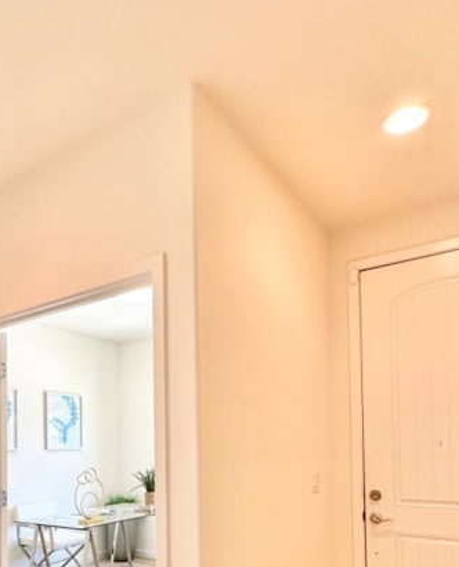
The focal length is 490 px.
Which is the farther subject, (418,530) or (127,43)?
(418,530)

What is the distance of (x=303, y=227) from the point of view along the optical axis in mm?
3081

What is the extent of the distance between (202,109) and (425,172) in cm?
135

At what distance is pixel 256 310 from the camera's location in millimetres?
2328

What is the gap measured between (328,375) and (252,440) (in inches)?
48.4

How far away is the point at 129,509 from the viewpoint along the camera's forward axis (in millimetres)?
4315

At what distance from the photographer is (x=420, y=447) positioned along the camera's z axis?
2871 mm

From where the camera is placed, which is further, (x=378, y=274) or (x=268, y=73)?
(x=378, y=274)

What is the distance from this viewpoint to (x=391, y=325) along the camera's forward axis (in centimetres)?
313

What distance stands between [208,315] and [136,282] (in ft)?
1.17

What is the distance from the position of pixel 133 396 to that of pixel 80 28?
4.70 m

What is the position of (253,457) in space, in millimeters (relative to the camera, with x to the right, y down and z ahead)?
(108, 769, 2093)

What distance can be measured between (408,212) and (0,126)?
232 cm

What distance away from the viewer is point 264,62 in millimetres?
2047

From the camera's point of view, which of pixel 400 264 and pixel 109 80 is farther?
pixel 400 264

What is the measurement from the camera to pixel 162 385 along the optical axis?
182 centimetres

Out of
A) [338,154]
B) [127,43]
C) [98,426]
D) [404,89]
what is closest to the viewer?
[127,43]

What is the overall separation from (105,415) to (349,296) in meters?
3.62

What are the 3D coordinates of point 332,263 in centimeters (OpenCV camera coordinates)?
(64, -9, 343)

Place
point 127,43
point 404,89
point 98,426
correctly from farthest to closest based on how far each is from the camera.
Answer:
point 98,426 → point 404,89 → point 127,43

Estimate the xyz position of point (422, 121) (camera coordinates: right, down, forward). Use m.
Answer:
(0.80, -0.65, 2.49)

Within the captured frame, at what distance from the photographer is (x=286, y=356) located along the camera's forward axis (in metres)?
2.60

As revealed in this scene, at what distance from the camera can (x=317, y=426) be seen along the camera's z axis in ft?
9.53
